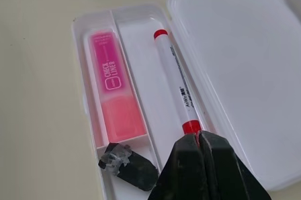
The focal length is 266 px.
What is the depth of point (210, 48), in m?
0.215
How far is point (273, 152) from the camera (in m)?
0.164
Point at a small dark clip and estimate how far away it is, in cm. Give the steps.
Pixel: (128, 166)
Opposite edges: (122, 180), (137, 154)
Span in pixels = sqrt((137 - 122)^2 + (180 - 154)^2) = 30 px
Real span ≈ 1.9 cm
Distance from the camera = focal length * real span / span in pixels = 266 * 1.9 / 30 = 16.8 cm
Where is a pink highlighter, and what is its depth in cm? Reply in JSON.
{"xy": [114, 95], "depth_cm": 19.8}
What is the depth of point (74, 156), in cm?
18.9
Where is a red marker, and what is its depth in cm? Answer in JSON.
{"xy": [176, 92], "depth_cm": 20.6}
